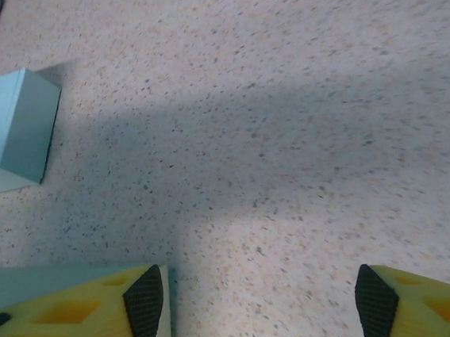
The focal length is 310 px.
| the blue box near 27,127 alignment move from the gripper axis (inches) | left: 9, down: 1 |
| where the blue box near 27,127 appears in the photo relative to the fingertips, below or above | above |
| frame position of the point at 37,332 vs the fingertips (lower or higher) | lower |
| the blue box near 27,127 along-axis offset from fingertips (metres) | 0.21 |
